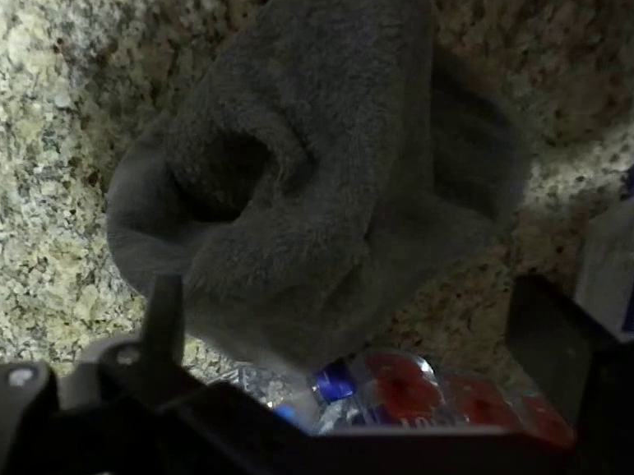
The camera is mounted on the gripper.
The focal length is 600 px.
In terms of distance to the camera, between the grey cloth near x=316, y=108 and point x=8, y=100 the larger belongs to point x=8, y=100.
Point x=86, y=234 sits 15.5 inches from the camera.
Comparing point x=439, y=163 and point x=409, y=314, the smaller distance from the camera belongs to point x=439, y=163.
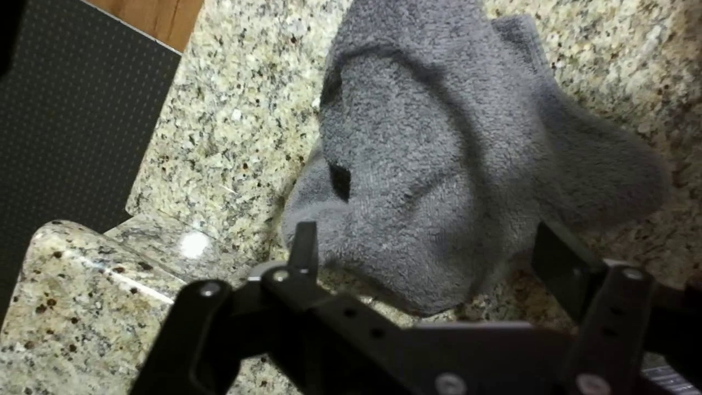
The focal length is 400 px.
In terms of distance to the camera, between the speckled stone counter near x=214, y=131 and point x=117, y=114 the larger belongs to point x=117, y=114.
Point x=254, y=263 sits 15.5 inches from the camera.
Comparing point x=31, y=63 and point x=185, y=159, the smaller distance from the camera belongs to point x=185, y=159.
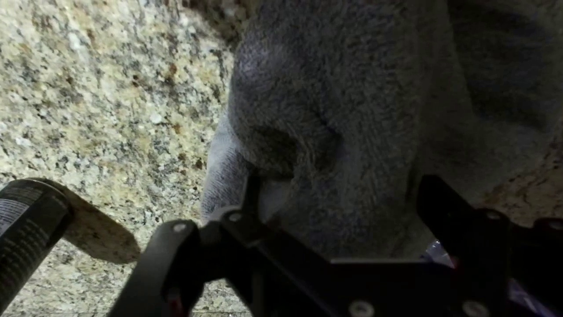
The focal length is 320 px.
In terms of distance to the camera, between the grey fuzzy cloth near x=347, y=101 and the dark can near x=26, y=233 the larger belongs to the dark can.
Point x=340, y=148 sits 6.1 inches from the camera.
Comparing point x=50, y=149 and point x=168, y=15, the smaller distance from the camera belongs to point x=168, y=15.
